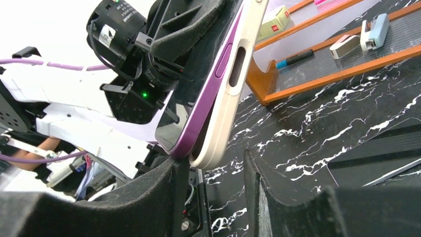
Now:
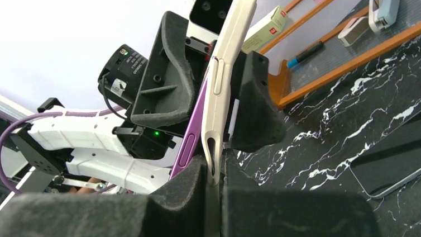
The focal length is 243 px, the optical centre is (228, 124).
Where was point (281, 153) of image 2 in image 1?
[260, 146]
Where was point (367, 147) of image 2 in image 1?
[344, 150]
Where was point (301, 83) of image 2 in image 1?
[287, 85]
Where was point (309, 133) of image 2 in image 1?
[290, 131]
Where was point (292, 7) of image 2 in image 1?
[296, 10]
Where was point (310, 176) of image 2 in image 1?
[287, 170]
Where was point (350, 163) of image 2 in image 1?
[327, 162]
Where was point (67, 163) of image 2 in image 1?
[38, 120]
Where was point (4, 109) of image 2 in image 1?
out of view
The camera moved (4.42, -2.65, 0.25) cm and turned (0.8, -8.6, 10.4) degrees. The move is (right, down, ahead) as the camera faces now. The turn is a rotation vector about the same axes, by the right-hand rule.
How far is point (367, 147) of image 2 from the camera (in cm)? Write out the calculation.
Match in image 1: (344, 150)
Lens distortion: small
With the camera's turn undone = (344, 150) rotated by (-0.8, 8.6, -10.4) degrees = (396, 129)
Shift in x = 396 − 367 = 29 px
Pixels from centre = 396 − 228 = 168 px
Depth = (focal length × move right − pixels from centre × move ahead) / shift = (243 × 4.42 − 168 × 0.25) / 29 = (1074.06 − 42) / 29 = 1032.06 / 29 = 35.6 cm
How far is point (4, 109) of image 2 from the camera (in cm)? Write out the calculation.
Match in image 1: out of view, so can't triangulate
Depth by eye ≈ 67.4 cm
